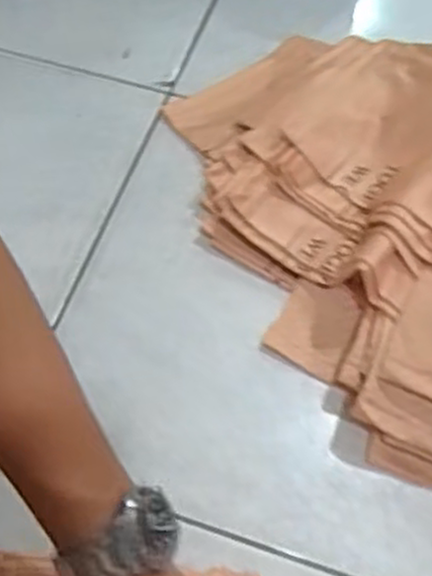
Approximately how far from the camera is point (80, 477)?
1.295 ft

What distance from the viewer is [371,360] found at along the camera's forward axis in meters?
0.570

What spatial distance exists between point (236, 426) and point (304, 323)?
0.103m

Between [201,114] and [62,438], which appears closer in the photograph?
[62,438]

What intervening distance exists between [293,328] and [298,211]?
10.3 cm

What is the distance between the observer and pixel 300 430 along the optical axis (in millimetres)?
580

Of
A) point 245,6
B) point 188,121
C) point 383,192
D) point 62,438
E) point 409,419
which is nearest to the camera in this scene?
point 62,438

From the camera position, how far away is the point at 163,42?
781mm

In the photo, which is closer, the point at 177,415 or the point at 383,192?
the point at 177,415

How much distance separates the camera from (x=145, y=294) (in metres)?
0.634

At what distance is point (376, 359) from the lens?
56.2cm

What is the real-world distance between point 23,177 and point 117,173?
0.085 m

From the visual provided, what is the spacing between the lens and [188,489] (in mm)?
546

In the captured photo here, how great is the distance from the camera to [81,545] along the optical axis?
0.397 metres

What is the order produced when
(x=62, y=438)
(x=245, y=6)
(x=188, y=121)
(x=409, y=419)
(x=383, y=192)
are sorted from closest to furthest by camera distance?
(x=62, y=438) → (x=409, y=419) → (x=383, y=192) → (x=188, y=121) → (x=245, y=6)

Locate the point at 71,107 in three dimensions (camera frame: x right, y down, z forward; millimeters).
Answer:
(-142, -179, 736)

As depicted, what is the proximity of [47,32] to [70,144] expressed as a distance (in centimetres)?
15.9

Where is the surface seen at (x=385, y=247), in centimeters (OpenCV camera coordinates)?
(12.9, -3.2, 59.3)

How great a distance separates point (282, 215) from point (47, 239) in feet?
0.662

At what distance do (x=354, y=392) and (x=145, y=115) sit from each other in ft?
1.119

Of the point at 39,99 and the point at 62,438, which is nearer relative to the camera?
the point at 62,438

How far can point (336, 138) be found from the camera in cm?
67.3

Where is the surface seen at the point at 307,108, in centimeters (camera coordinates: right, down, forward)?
(8.3, -16.3, 68.5)
